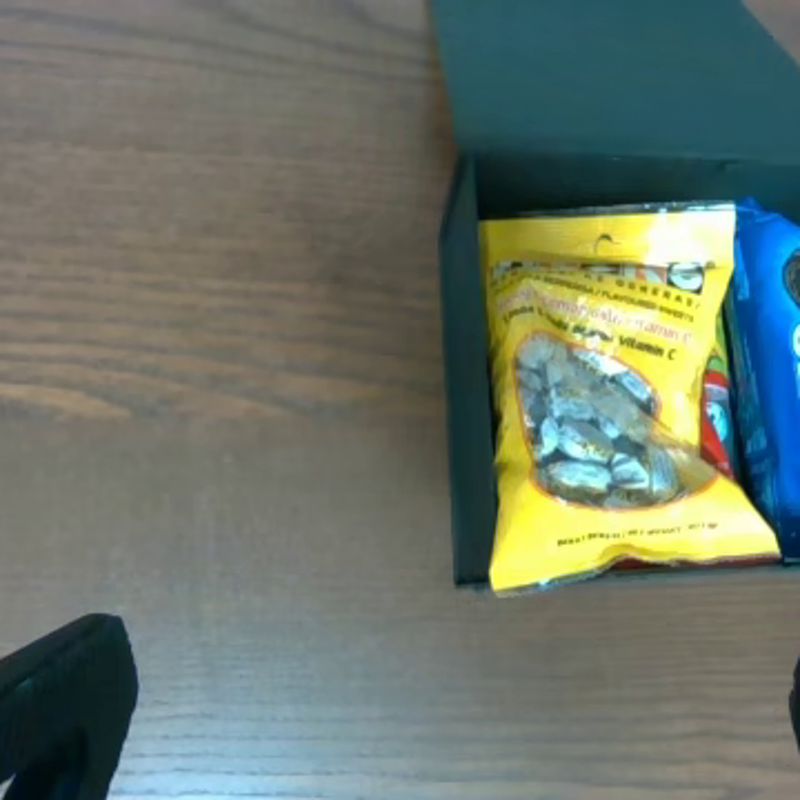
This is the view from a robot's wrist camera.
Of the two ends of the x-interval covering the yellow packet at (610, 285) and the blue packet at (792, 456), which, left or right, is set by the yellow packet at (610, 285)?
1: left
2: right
1: left
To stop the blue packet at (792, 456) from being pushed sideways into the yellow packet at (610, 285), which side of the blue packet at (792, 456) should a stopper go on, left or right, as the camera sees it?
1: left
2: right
1: left
